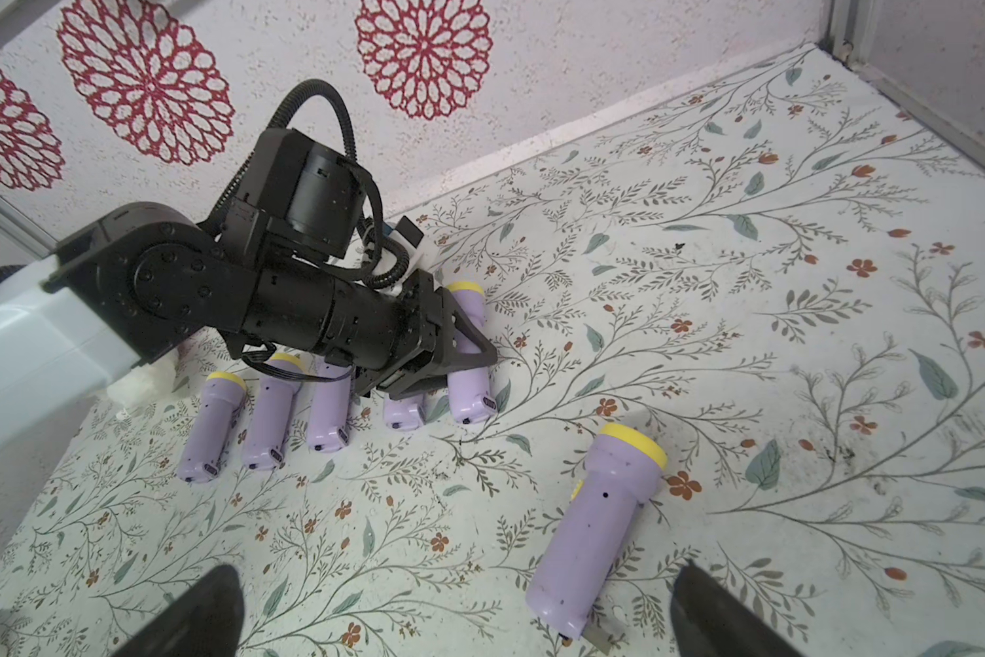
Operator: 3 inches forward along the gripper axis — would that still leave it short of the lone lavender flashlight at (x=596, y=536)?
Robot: Yes.
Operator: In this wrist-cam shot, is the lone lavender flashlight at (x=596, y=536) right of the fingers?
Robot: Yes.
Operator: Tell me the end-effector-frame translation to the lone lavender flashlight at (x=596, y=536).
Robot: Right by 3.2 inches; down by 5.0 inches; forward by 5.0 inches.
